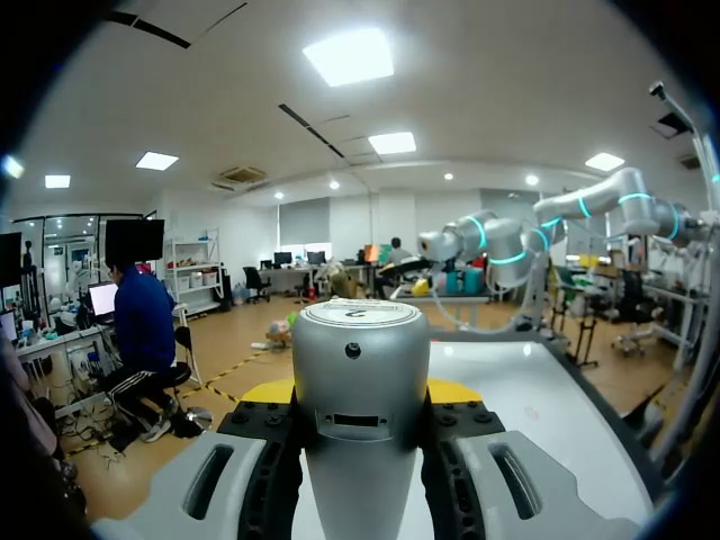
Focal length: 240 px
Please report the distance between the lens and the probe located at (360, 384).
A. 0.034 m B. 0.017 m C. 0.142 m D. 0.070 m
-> D
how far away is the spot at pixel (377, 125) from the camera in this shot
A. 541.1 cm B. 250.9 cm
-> B
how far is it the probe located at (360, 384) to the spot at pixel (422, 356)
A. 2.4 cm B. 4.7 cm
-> A
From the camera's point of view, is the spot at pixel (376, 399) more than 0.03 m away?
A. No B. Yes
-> B
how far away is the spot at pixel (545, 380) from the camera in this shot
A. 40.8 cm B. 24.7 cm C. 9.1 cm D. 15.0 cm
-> A
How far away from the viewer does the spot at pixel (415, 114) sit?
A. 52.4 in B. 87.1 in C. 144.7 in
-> B
